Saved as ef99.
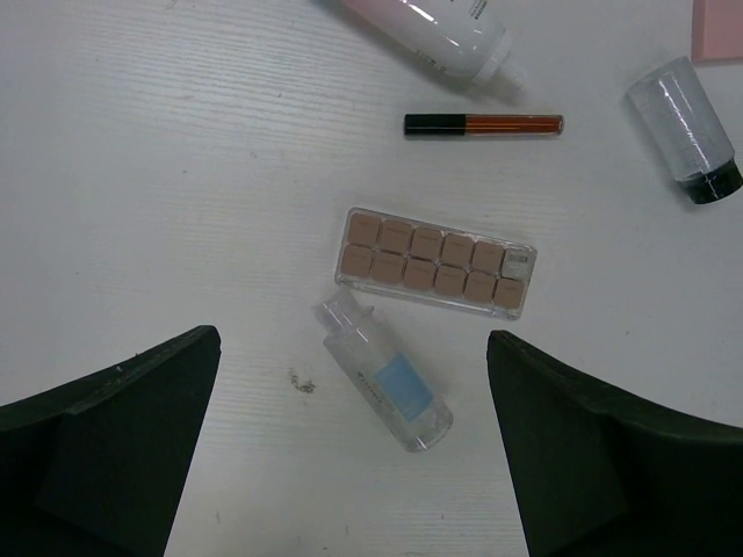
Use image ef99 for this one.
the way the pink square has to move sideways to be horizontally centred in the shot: left.
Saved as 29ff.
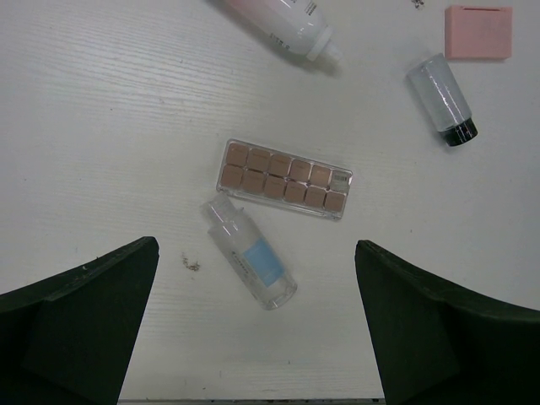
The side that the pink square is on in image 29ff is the right.
